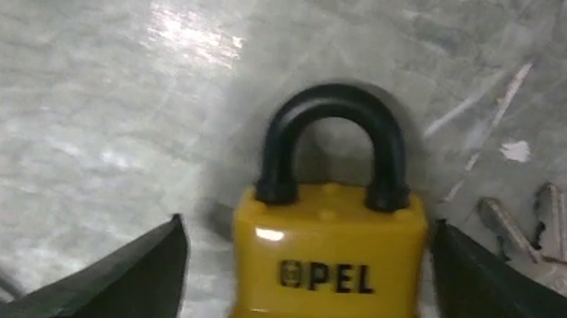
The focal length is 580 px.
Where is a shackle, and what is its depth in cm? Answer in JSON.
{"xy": [325, 100], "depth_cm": 12.9}
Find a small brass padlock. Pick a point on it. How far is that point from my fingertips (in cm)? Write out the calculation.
Where the fingertips would meet: at (307, 234), depth ≈ 14.9 cm
Small brass padlock: at (328, 254), depth ≈ 12.9 cm
Ahead = object depth - fingertip depth = 12.9 - 14.9 = -2.0 cm
Right of the fingertips ≈ 0.5 cm
Down from the fingertips ≈ 0.2 cm
Distance = √(ahead² + right² + down²) = √((-2.0)² + 0.5² + 0.2²) = 2.1 cm
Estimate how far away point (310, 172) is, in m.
0.15
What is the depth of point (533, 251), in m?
0.15
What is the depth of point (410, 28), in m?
0.13
